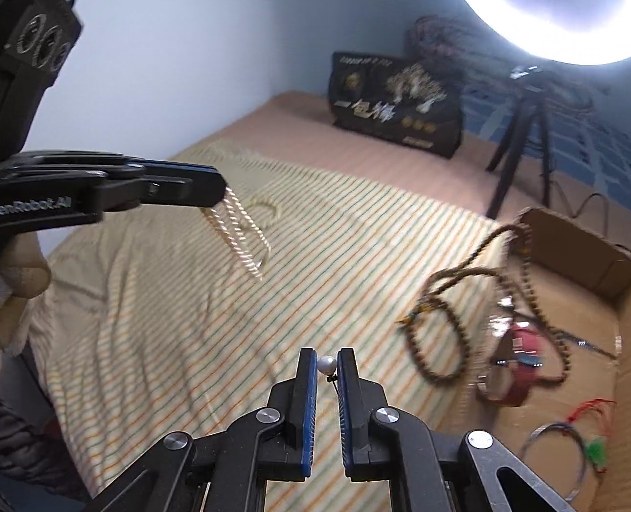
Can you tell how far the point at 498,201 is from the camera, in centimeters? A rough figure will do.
32 cm
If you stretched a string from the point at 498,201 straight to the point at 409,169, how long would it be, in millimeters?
138 mm
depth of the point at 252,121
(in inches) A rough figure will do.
23 in
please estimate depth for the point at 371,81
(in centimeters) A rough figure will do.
43 cm
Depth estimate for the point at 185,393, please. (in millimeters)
214 mm
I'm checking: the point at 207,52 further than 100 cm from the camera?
no
